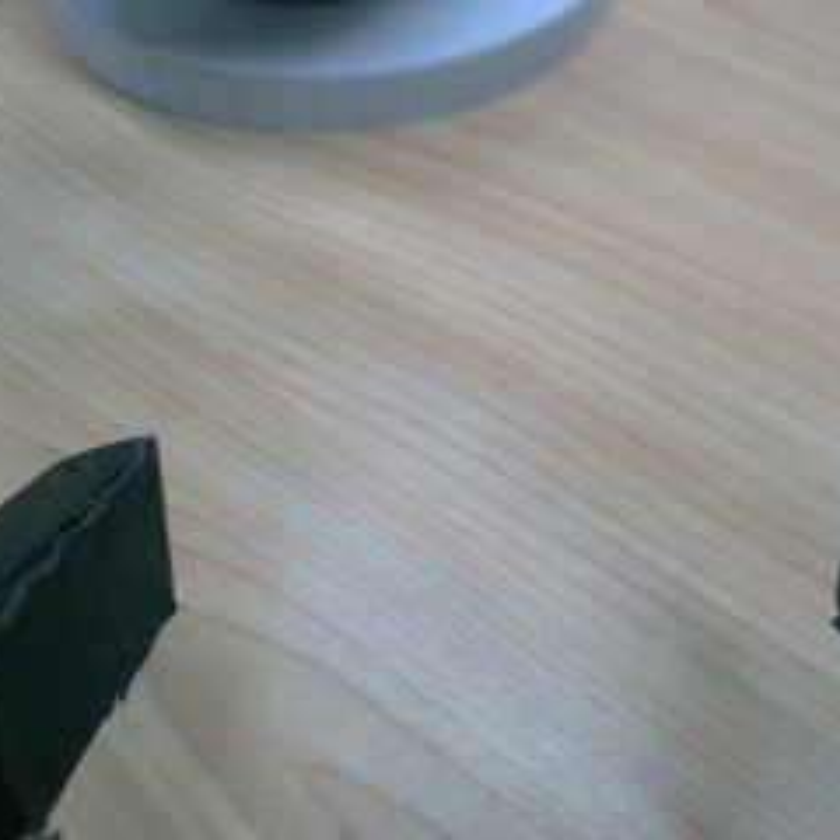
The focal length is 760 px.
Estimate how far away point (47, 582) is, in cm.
6.4
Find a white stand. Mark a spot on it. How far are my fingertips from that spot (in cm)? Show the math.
Where the fingertips would meet: at (496, 463), depth ≈ 11.2 cm
White stand: at (309, 64), depth ≈ 17.7 cm
Forward = object depth − fingertip depth = 17.7 − 11.2 = 6.5 cm
Right of the fingertips ≈ -3.8 cm
Down from the fingertips ≈ -8.9 cm
Distance = √(forward² + right² + down²) = √(6.5² + (-3.8)² + (-8.9)²) = 11.7 cm
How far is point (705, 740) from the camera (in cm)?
11.3
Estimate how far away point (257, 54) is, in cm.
17.9
